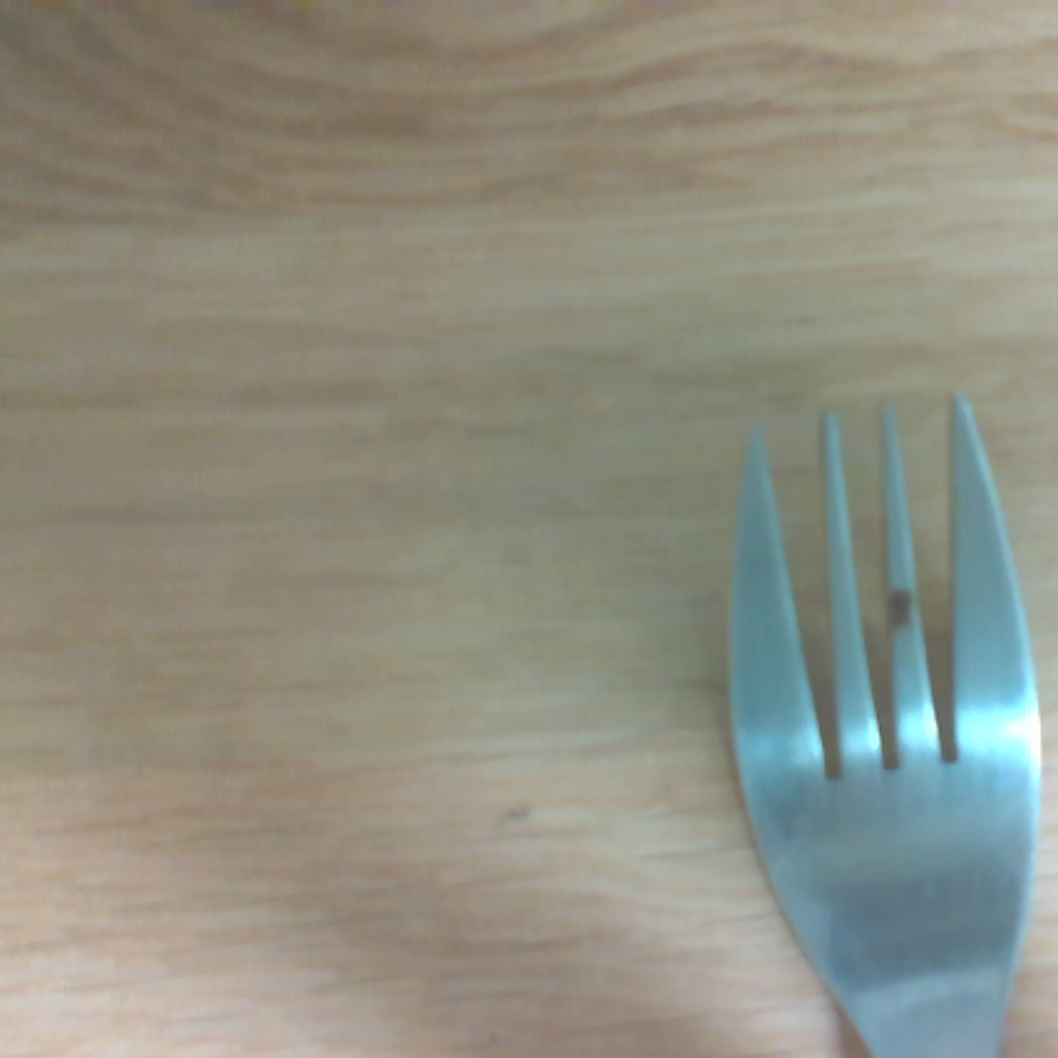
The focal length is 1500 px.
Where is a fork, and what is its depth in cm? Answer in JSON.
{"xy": [897, 868], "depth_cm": 13.8}
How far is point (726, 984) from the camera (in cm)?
14.4
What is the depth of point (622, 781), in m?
0.143
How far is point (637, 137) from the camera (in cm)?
14.1
